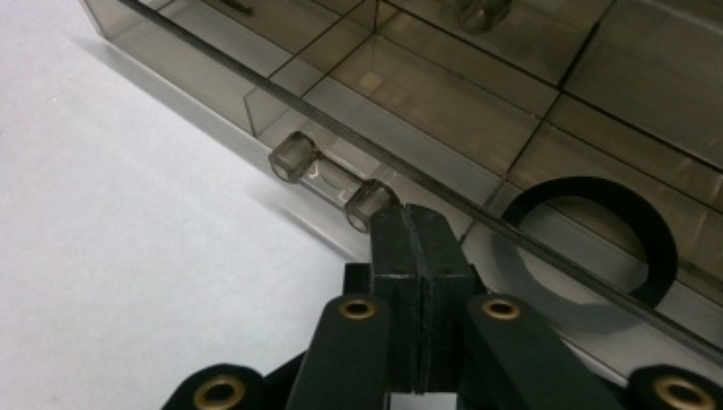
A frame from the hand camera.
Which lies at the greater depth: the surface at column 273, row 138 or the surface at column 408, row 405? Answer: The surface at column 273, row 138
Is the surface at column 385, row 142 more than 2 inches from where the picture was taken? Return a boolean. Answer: True
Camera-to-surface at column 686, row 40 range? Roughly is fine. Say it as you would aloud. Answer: Three inches
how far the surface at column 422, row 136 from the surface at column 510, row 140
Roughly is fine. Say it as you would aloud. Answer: One inch
